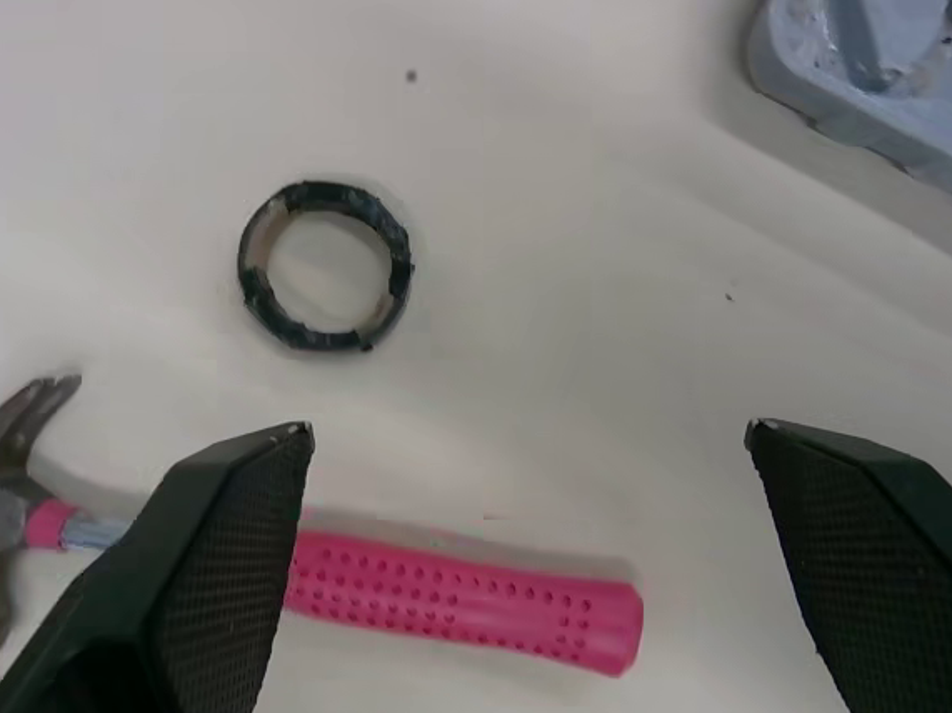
From this photo, how wide is the black tape roll located at (x=325, y=267)? Use centimetres. Number only. 4.4
Find the depth of the pink hammer handle located at (x=452, y=595). Use centimetres. Number only. 16.2
